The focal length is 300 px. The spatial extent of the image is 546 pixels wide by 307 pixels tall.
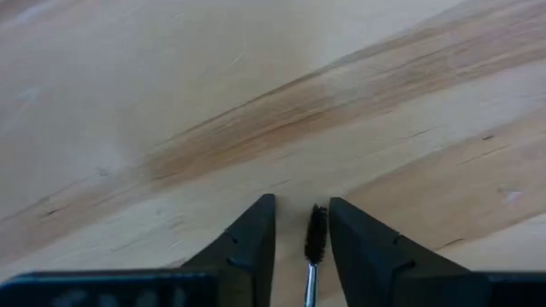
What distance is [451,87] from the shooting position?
9.9 cm

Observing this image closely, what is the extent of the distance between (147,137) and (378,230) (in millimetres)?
80

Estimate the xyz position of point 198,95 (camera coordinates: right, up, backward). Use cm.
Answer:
(-2.5, 1.9, -9.8)

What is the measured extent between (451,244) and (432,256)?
0.069 meters

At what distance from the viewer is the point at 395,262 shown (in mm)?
61

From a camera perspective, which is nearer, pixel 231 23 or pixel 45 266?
pixel 231 23

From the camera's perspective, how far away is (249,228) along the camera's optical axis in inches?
3.05

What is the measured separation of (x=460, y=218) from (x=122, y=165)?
0.130 metres

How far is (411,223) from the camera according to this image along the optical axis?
0.115m

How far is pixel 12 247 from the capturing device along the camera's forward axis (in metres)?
0.115

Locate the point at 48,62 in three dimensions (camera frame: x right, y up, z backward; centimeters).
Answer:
(-7.1, 2.9, -9.4)

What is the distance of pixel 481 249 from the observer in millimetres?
119

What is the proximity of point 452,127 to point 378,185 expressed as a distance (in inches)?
1.29

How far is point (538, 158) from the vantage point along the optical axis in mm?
107

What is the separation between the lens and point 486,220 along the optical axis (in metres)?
0.115

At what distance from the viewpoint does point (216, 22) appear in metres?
0.092

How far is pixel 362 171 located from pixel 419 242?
4.1 centimetres

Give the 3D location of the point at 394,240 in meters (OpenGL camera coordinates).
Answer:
(0.030, -0.021, -0.071)

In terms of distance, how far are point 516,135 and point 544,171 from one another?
0.068 feet
